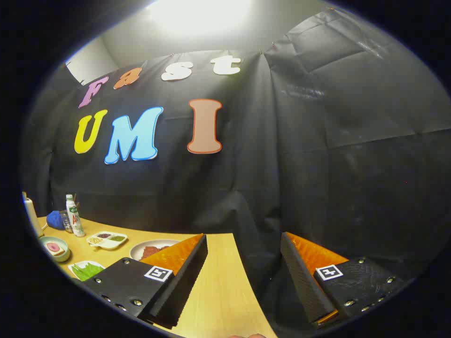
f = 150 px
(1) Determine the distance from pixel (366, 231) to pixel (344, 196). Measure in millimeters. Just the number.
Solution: 186
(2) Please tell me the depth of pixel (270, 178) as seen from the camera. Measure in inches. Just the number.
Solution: 24.9
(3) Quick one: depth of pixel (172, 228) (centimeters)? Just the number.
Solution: 65.1
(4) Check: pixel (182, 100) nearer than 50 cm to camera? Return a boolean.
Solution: False
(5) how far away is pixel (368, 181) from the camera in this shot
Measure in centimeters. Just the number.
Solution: 35.4
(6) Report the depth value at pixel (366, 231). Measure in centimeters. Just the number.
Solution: 32.4
